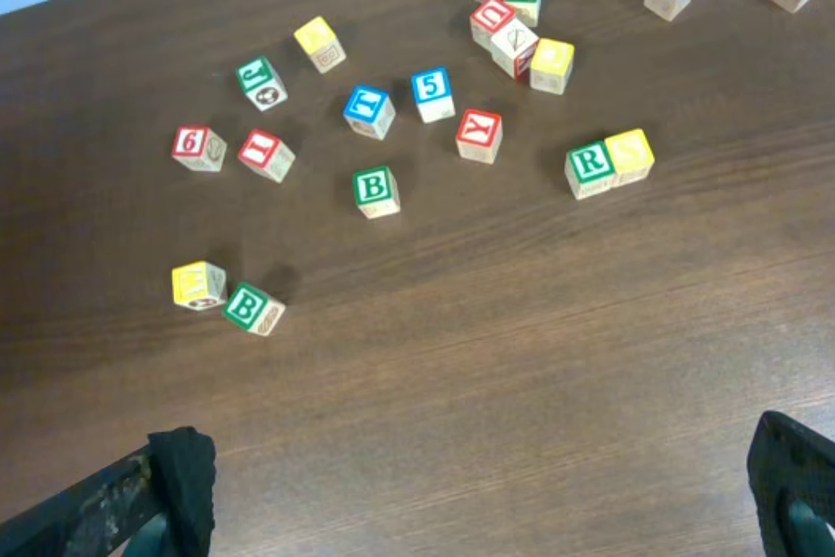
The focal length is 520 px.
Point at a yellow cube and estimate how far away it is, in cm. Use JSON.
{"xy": [315, 35], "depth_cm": 46.4}
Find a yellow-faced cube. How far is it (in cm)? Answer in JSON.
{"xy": [631, 155], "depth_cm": 39.6}
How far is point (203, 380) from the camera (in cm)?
42.7
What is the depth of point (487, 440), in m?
0.39
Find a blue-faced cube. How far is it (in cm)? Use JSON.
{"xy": [367, 108], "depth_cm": 43.7}
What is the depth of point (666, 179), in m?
0.42
